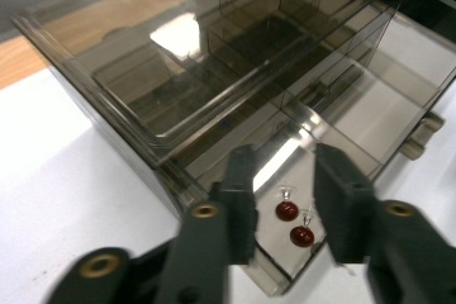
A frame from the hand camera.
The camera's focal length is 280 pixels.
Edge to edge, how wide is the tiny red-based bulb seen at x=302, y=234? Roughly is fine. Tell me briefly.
Looks like 1 cm.
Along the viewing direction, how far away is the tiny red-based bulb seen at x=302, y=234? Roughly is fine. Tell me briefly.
Close to 12 cm.
